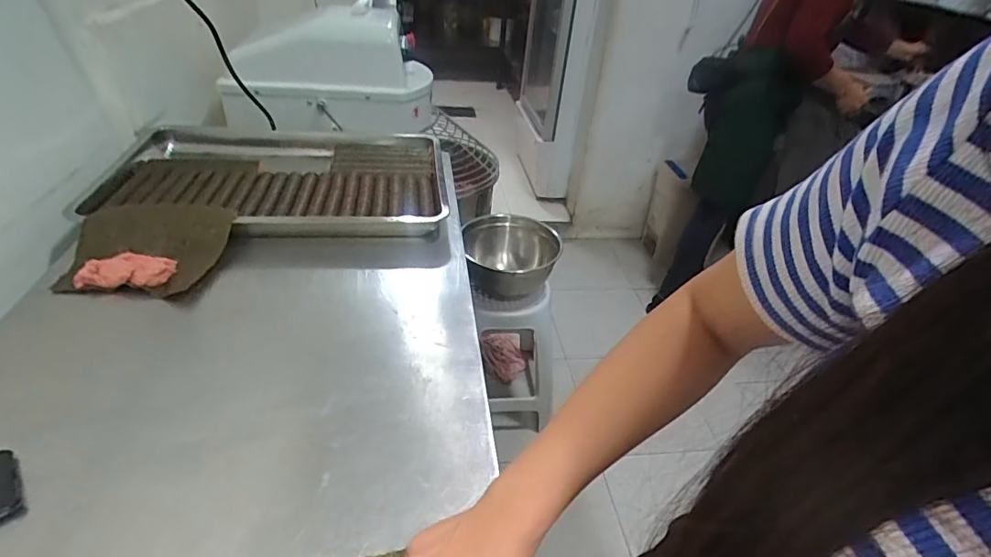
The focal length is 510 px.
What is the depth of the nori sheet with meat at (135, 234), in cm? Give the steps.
Edge pixels: (51, 290), (233, 214)
Real size ≈ 29.3 cm
Apparent size = sqrt((233 - 51)^2 + (290 - 214)^2) = 197 px
Depth = focal length * real size / apparent size = 510 * 29.3 / 197 = 75.9 cm
